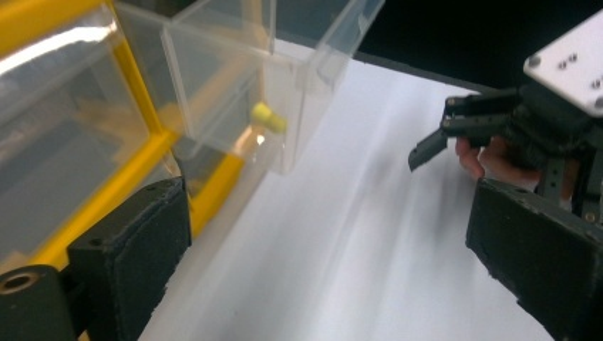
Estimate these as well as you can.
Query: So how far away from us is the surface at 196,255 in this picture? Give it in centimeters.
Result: 27.4 cm
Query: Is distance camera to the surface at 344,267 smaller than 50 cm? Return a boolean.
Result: true
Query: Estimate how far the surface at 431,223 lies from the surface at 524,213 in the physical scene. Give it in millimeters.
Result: 250 mm
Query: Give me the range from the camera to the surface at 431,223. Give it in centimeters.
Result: 30.8 cm
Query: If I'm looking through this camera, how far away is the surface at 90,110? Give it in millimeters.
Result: 148 mm
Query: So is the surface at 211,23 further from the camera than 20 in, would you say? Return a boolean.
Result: false
